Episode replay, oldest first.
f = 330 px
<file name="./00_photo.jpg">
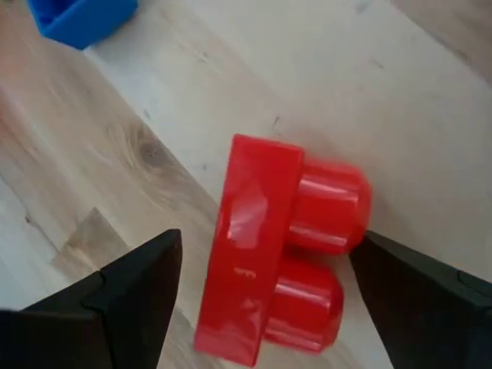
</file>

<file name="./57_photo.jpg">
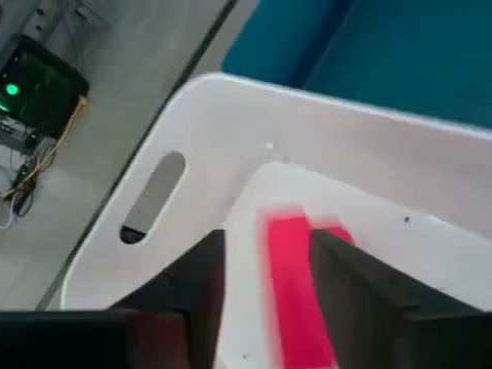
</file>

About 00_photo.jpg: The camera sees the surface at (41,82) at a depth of 15.0 centimeters.
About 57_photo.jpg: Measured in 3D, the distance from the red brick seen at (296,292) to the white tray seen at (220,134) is 9.0 centimeters.
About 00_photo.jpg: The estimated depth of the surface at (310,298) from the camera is 8.9 centimeters.
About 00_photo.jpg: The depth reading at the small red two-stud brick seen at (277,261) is 8.8 centimeters.
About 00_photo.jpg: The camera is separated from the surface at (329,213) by 8.7 centimeters.
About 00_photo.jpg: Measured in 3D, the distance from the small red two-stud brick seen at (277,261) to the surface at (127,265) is 3.8 centimeters.
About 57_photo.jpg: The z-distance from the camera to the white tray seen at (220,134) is 17.8 centimeters.
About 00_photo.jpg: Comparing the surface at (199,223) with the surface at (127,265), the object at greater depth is the surface at (199,223).
